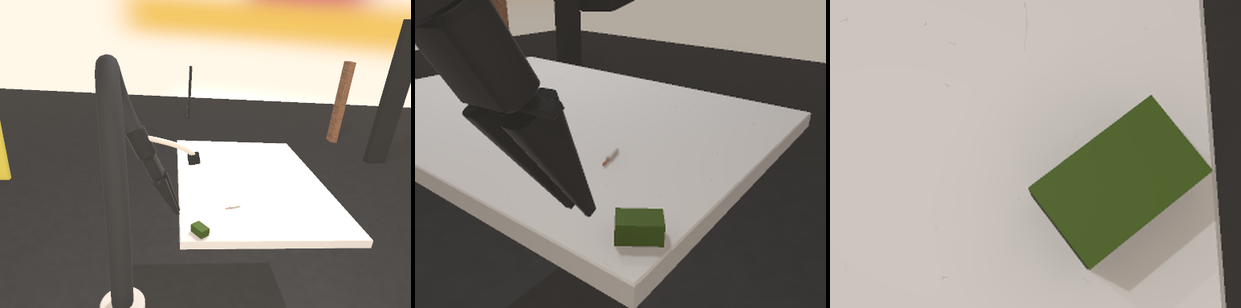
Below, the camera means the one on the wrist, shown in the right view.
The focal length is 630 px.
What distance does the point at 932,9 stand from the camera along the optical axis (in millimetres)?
225

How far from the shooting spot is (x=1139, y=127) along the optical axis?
190mm

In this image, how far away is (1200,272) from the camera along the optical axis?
0.20m

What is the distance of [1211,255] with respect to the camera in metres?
0.21

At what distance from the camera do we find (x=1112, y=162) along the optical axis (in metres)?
0.19

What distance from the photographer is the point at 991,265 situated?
0.21 metres

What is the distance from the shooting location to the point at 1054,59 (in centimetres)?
22.0
